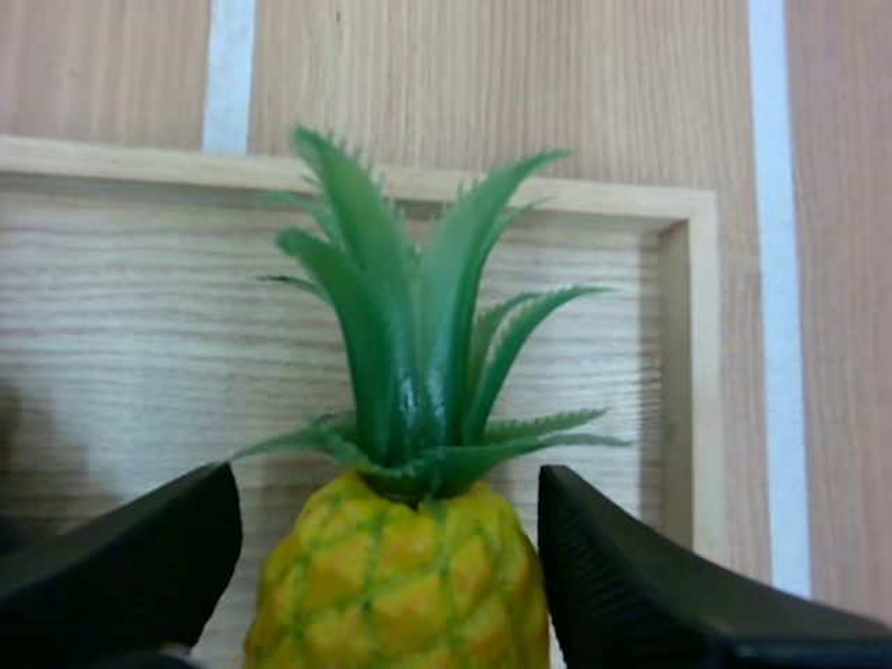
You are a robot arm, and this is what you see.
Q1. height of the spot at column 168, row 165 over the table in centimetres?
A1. Relative to the table, the height of the spot at column 168, row 165 is 2.4 cm.

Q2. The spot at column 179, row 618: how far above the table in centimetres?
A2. Measured up from the table, the spot at column 179, row 618 is at 5.1 cm.

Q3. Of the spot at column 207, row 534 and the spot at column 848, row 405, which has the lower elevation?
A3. Of the spot at column 207, row 534 and the spot at column 848, row 405, the spot at column 848, row 405 is lower.

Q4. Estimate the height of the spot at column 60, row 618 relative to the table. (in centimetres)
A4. Measured up from the table, the spot at column 60, row 618 is at 7.8 cm.

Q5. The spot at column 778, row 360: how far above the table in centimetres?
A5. Relative to the table, the height of the spot at column 778, row 360 is 0.0 cm.

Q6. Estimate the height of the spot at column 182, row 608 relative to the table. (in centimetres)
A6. The spot at column 182, row 608 is 5.0 cm above the table.

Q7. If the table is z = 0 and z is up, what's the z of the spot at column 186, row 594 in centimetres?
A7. Relative to the table, the height of the spot at column 186, row 594 is 4.9 cm.

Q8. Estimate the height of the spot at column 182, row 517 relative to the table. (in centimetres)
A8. Relative to the table, the height of the spot at column 182, row 517 is 5.1 cm.

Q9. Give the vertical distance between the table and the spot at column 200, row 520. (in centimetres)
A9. Measured up from the table, the spot at column 200, row 520 is at 4.5 cm.

